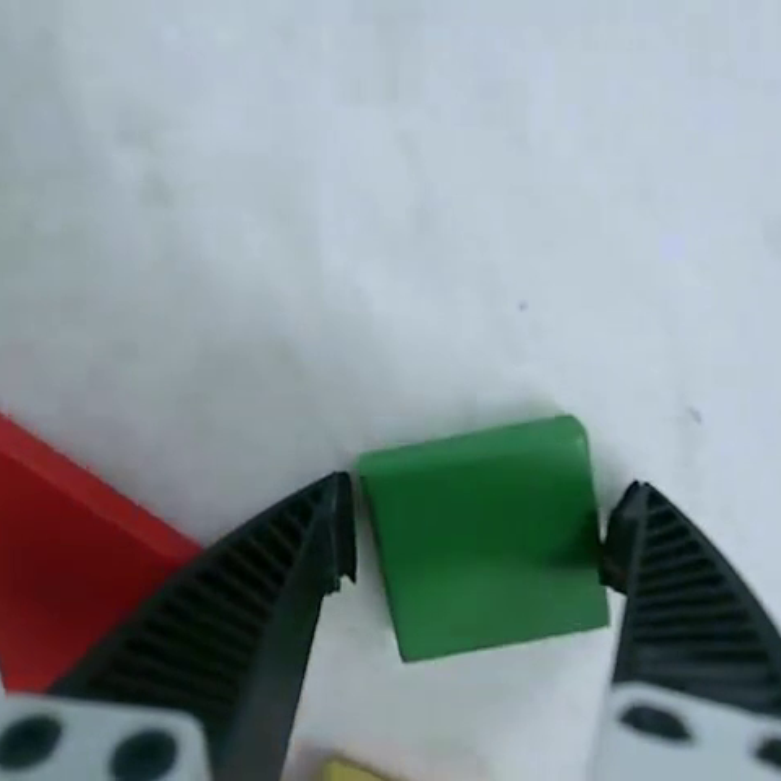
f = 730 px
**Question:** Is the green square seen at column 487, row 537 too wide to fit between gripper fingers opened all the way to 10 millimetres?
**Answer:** Yes.

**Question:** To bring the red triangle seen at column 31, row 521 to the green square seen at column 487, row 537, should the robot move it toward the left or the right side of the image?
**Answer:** Right.

